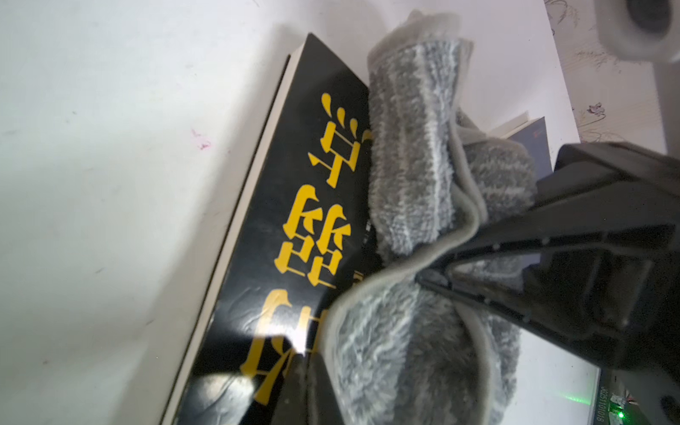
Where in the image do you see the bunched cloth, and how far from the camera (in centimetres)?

(413, 165), 11.2 centimetres

